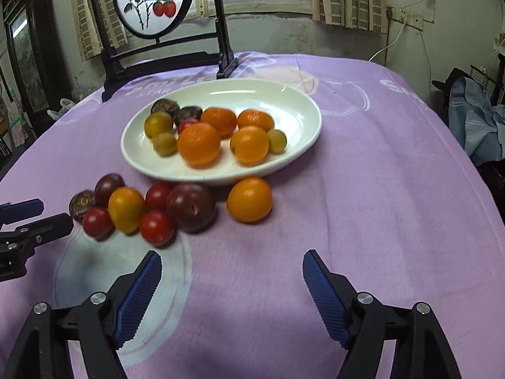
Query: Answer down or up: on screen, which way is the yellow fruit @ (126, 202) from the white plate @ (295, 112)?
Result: Down
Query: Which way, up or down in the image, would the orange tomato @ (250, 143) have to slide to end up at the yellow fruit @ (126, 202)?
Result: Down
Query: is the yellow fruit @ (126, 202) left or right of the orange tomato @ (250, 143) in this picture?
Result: Left
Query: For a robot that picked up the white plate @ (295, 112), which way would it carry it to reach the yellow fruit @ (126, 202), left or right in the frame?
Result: Left
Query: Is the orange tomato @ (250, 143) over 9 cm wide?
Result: No
